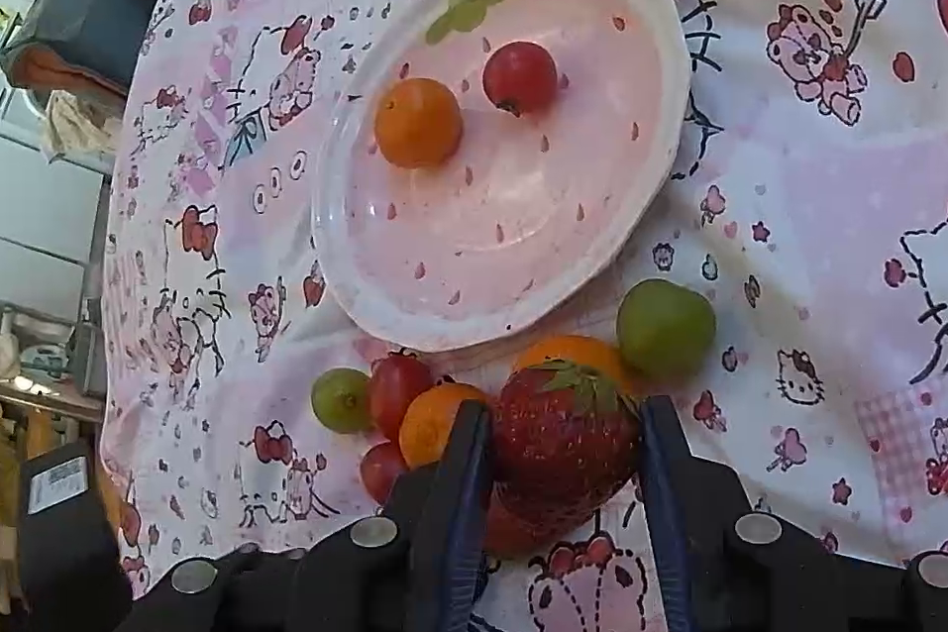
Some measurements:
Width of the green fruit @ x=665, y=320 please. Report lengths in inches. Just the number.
1.2
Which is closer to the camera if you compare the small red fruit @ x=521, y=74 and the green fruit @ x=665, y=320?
green fruit
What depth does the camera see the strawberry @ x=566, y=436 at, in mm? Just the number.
105
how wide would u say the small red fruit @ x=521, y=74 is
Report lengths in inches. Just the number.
1.3
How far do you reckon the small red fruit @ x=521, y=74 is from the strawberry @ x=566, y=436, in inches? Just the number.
7.2
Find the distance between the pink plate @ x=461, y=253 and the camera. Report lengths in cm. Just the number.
27.0
